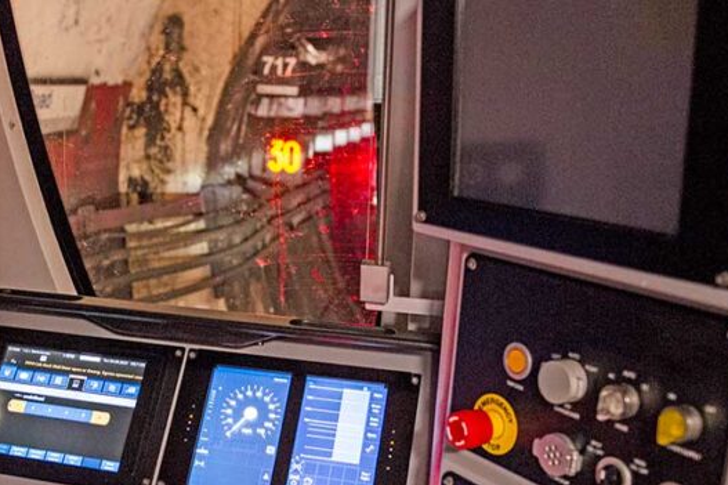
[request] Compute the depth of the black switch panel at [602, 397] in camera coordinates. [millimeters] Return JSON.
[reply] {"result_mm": 1630}
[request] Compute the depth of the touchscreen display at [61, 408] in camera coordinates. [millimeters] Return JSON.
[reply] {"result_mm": 2211}
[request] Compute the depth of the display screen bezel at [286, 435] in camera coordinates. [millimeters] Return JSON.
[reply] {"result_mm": 2094}
